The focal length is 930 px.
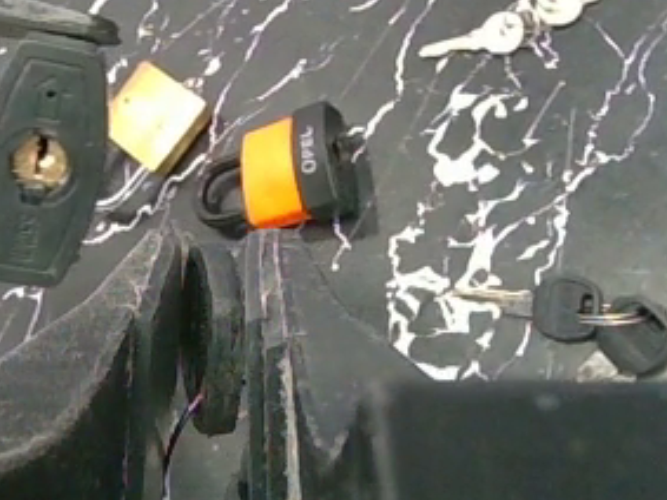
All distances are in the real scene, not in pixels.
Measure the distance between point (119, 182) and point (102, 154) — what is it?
22.5cm

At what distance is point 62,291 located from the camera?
42.6cm

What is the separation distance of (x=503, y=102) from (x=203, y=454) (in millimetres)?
182

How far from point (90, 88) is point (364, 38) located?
21.4 centimetres

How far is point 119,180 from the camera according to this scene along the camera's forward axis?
43.2 cm

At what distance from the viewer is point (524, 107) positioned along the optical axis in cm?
36.3

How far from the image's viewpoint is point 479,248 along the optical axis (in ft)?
1.159

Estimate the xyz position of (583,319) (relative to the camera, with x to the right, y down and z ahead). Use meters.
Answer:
(0.082, 0.022, 0.317)

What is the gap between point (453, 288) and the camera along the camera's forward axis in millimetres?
353

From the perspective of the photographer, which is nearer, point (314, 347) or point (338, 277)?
point (314, 347)

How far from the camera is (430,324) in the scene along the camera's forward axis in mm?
352

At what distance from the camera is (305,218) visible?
1.233ft

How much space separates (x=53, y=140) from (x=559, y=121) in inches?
8.33

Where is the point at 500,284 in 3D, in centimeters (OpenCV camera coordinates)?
(6.0, 1.2, 34.6)

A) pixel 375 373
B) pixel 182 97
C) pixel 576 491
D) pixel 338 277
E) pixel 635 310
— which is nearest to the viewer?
pixel 576 491

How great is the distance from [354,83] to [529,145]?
0.082m

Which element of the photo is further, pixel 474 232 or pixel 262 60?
pixel 262 60

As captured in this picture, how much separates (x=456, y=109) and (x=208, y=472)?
17.3 cm

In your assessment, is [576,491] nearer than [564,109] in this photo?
Yes

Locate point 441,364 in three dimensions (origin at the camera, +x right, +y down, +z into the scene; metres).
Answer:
(0.039, 0.041, 0.346)

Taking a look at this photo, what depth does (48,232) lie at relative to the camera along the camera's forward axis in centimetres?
21.5

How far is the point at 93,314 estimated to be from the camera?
0.104 meters

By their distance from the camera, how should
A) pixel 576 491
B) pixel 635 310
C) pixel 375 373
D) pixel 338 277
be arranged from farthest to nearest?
1. pixel 338 277
2. pixel 635 310
3. pixel 375 373
4. pixel 576 491
